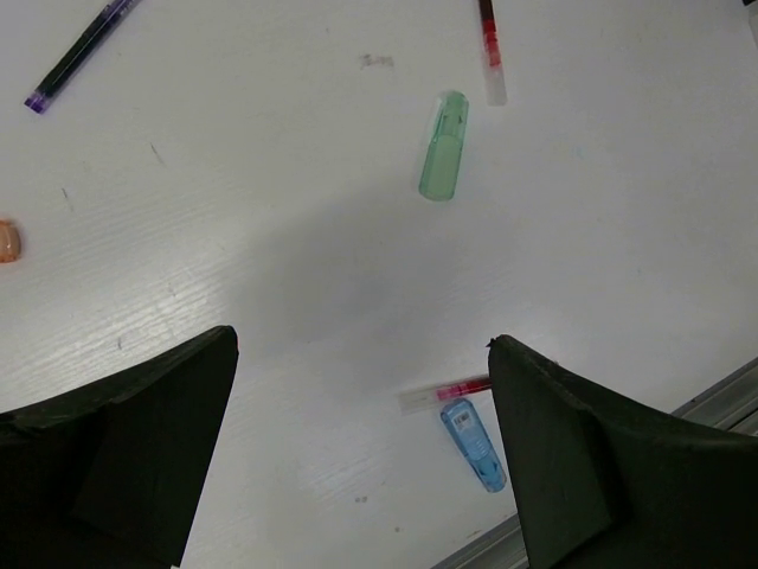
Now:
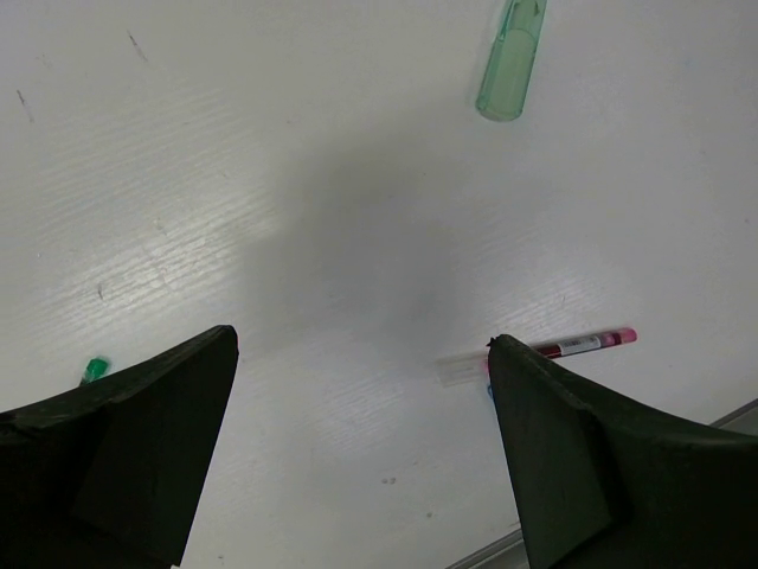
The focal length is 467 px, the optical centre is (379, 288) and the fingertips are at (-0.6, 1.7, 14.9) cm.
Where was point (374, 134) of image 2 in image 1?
[339, 212]
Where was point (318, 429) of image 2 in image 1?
[297, 455]
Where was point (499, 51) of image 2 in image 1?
[433, 150]
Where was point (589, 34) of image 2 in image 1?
[502, 136]
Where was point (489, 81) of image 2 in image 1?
[427, 172]
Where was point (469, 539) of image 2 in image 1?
[434, 551]
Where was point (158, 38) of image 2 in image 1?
[173, 147]
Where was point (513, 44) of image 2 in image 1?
[444, 145]
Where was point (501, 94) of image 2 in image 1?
[437, 182]
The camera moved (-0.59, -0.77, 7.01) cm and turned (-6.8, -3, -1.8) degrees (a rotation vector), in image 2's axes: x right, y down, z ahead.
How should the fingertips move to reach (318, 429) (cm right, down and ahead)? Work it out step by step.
Same point in image 1: (297, 455)
Lens distortion: small
Without the rotation = (297, 455) rotated by (6.8, 3, 1.8) degrees = (320, 392)
Shift in y = 392 - 429 = -37 px
Pixels from centre = 392 - 288 = 104 px
Depth = (focal length × move down - pixels from centre × move ahead) / shift = (467 × (-0.77) - 104 × 7.01) / (-37) = (-359.59 - 729.04) / (-37) = -1088.63 / (-37) = 29.4 cm
Right of the camera = (x - centre x) × depth / focal length = (318 - 379) × 29.4 / 467 = -3.8 cm
Down from the camera = (y - centre y) × depth / focal length = (429 - 288) × 29.4 / 467 = 8.9 cm
Offset = (right, down, depth) - fingertips = (-3.8, 8.9, 29.4) - (-0.6, 1.7, 14.9) = (-3.2, 7.2, 14.5) cm
If I closed now, would that point be between the fingertips? no
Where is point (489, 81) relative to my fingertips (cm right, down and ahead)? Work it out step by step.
Same point in image 1: (427, 172)
Lens distortion: small
Without the rotation = (427, 172) rotated by (6.8, 3, 1.8) degrees = (459, 112)
Shift in y = 112 - 81 = 31 px
Pixels from centre = 112 - 288 = -176 px
Depth = (focal length × move down - pixels from centre × move ahead) / shift = (467 × (-0.77) - (-176) × 7.01) / 31 = (-359.59 - (-1233.76)) / 31 = 874.17 / 31 = 28.2 cm
Right of the camera ≈ 6.7 cm
Down from the camera ≈ -12.6 cm
Offset = (right, down, depth) - fingertips = (6.7, -12.6, 28.2) - (-0.6, 1.7, 14.9) = (7.3, -14.3, 13.3) cm
If I closed now, would that point be between the fingertips? no
